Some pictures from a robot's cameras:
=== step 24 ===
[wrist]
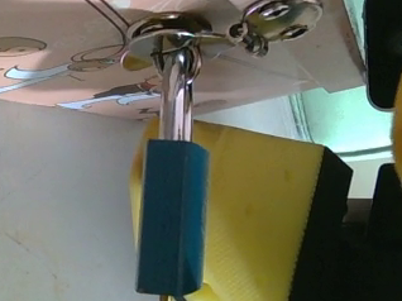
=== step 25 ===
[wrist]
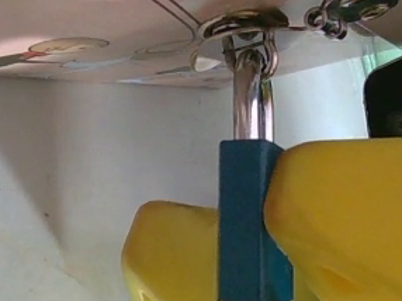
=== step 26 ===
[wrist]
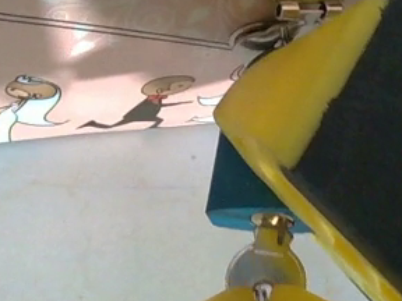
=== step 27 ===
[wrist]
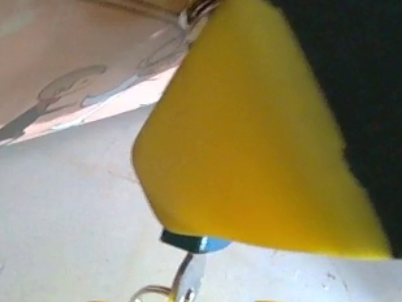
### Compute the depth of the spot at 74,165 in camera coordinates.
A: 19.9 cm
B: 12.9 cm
B

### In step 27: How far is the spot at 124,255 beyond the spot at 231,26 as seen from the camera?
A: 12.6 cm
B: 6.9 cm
B

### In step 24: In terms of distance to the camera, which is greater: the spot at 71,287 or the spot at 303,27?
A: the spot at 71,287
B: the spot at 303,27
A

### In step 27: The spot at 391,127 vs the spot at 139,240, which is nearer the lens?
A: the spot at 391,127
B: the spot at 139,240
A

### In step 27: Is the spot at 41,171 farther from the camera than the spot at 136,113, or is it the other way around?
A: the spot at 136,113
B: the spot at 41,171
A

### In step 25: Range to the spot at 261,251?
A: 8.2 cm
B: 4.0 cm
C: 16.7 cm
A

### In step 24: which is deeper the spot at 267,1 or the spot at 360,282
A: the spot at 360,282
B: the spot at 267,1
A

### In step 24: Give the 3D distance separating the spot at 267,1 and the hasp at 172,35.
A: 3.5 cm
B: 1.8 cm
B

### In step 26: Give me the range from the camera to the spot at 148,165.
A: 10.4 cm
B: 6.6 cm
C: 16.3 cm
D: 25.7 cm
C

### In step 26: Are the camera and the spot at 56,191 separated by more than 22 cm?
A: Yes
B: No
B

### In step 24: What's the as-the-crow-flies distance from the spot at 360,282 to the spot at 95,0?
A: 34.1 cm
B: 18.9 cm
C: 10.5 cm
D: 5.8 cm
C

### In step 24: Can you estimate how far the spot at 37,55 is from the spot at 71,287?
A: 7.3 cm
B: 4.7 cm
A

